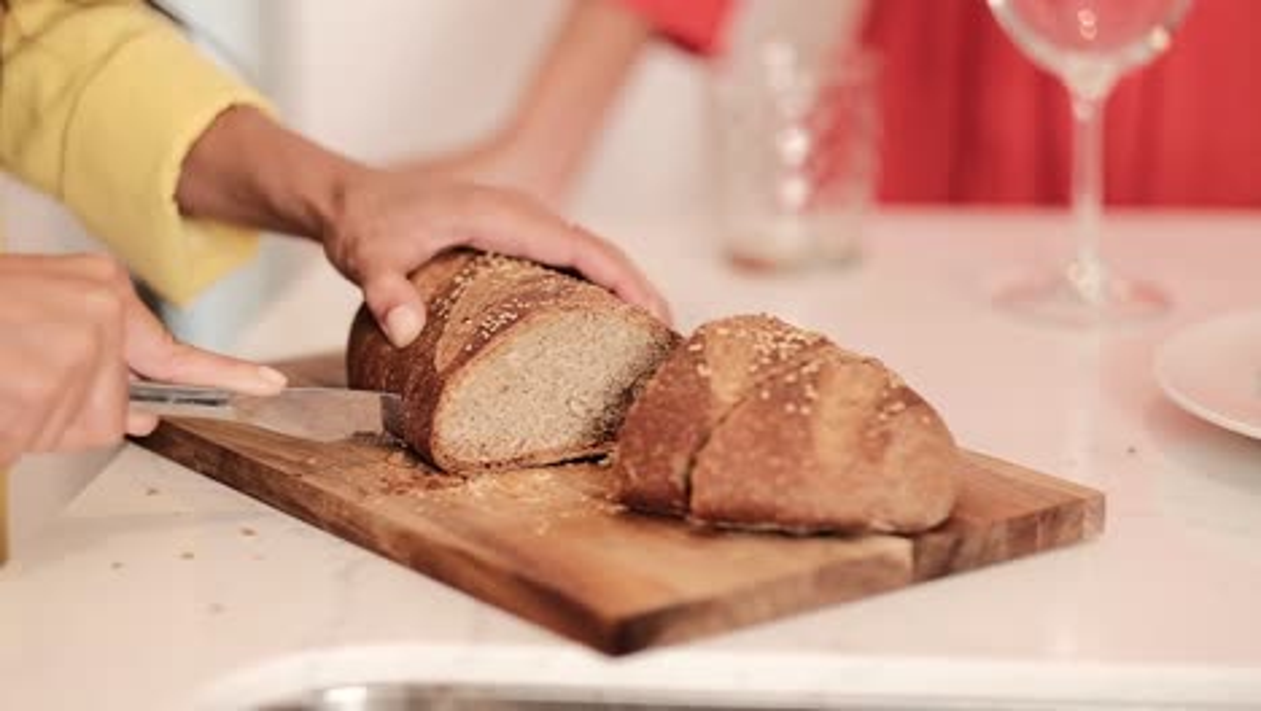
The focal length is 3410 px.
For the drinking glass at (793, 154), the width is 0.1 meters.
Measured along its longest side, the wine glass stem is about 0.1 meters.
From the viewpoint of this photo, the drinking glass at (793, 154) is 2.0 meters away.
The distance between the camera and the wine glass stem comes out to 1.8 meters.
